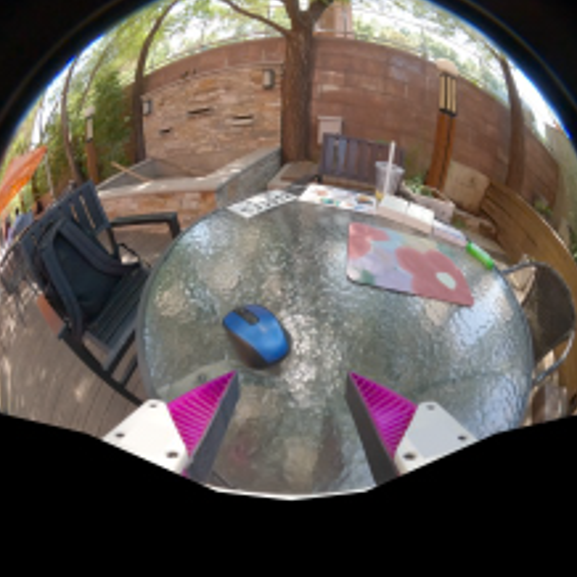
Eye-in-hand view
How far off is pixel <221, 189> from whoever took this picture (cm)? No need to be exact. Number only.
159

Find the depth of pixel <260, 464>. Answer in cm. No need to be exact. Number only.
17

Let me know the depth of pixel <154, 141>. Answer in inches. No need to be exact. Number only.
115

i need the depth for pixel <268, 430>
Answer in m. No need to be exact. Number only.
0.19

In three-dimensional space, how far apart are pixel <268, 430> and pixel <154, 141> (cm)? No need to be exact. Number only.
451

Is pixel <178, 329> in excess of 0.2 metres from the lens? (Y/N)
Y.

